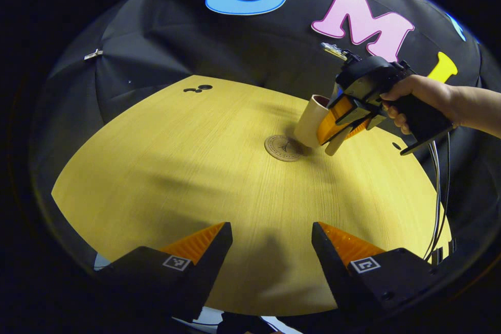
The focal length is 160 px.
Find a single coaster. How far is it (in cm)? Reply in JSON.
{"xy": [282, 148], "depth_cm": 37.7}
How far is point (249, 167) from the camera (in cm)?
30.6
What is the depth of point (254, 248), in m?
0.19
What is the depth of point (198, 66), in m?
0.55
